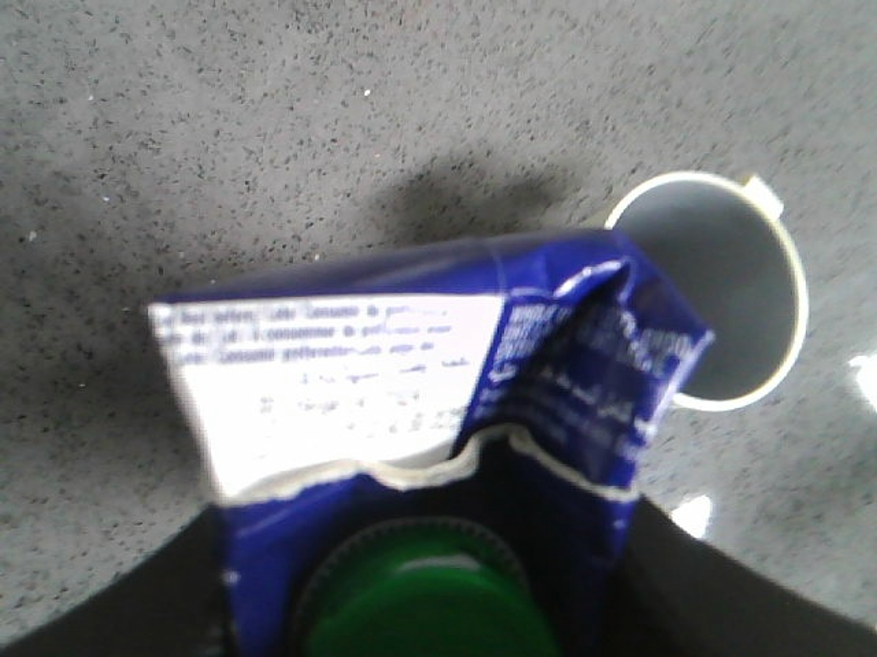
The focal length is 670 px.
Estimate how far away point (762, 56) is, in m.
0.38
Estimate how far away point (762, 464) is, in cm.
33.1
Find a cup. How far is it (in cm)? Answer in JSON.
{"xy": [710, 229], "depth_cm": 25.6}
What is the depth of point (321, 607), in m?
0.07
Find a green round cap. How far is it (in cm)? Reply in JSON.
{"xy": [425, 587], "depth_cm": 7.3}
